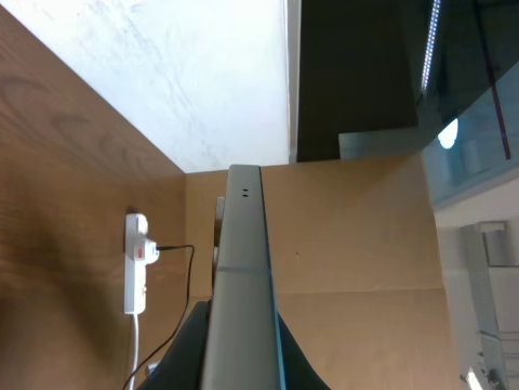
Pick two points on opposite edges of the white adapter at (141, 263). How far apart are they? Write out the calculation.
Actual size ≈ 20.6 cm
Edge pixels: (141, 213), (141, 312)
Size in pixels = 312 - 213 = 99 px
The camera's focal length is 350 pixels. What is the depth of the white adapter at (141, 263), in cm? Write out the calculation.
Distance = focal length * actual size / size in pixels = 350 * 20.6 / 99 = 72.8 cm
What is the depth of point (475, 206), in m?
2.167
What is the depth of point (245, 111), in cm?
75.8
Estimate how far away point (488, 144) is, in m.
2.537
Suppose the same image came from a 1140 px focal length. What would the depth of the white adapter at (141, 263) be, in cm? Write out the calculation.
Distance = focal length * actual size / size in pixels = 1140 * 20.6 / 99 = 237.2 cm
